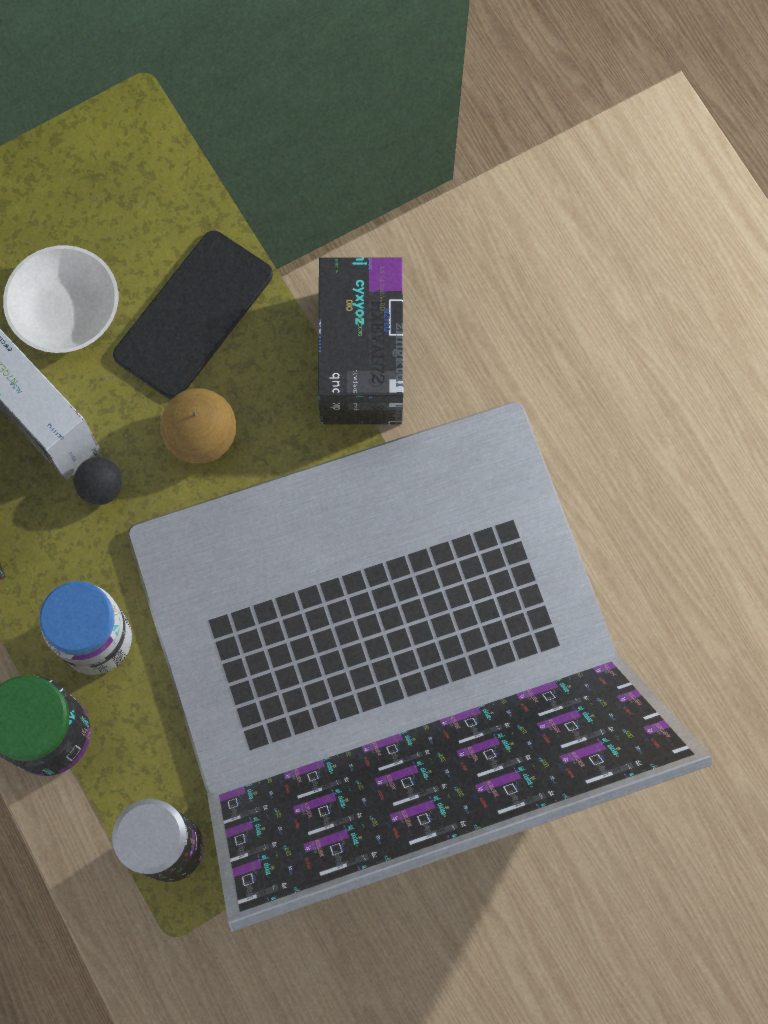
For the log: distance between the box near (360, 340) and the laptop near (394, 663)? 0.9 feet
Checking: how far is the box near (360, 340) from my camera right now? 4.5 feet
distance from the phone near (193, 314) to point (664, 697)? 1.7 feet
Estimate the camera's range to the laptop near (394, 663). 4.5 feet
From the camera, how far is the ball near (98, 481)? 4.5 feet
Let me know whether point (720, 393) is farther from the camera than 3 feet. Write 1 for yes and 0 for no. 1
